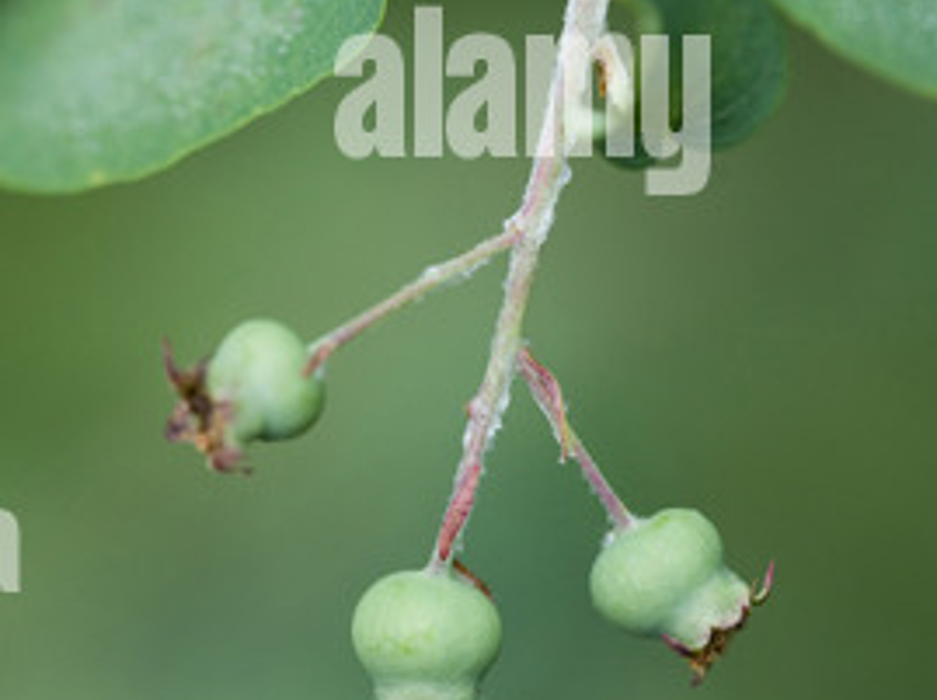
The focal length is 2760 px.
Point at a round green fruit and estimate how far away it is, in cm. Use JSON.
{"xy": [426, 649], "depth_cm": 13.3}
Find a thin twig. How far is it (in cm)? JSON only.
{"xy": [579, 53], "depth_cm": 13.3}
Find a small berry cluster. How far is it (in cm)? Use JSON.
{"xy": [447, 600], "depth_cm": 13.4}
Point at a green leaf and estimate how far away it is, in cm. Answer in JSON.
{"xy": [708, 8], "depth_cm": 12.4}
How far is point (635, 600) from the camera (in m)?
0.136
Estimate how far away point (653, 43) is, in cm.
12.3
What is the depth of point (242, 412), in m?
0.135
